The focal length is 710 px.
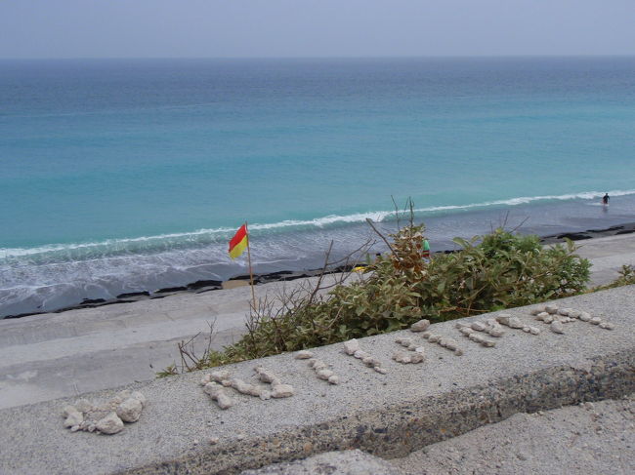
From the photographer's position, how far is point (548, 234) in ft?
77.2

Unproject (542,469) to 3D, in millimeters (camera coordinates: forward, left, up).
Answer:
(3486, -1110, -1146)

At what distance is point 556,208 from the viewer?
2855cm

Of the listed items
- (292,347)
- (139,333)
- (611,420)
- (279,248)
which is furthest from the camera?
(279,248)

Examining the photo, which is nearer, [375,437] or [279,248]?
[375,437]

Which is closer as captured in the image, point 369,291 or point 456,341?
point 456,341

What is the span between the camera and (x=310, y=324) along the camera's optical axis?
5.05 metres

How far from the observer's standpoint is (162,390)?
3.74 meters

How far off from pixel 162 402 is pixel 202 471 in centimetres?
57

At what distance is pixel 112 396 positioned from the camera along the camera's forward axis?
12.0 feet

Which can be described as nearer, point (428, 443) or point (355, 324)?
point (428, 443)

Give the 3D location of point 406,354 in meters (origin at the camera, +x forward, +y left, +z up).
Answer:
(4.07, -0.51, -0.68)

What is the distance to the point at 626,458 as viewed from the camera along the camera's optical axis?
360cm

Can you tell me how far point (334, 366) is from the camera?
4.00 metres

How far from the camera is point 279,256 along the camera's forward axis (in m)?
21.4

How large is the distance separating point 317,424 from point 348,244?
19816 mm

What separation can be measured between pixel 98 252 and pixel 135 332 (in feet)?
33.6

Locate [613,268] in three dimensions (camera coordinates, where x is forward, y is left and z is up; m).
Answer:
(14.52, -6.09, -0.64)

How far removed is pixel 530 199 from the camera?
30.6 meters

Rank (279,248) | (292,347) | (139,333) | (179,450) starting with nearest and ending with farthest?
(179,450), (292,347), (139,333), (279,248)

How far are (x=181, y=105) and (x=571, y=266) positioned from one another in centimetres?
7318

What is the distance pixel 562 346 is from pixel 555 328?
8.9 inches

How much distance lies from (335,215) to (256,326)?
2186cm
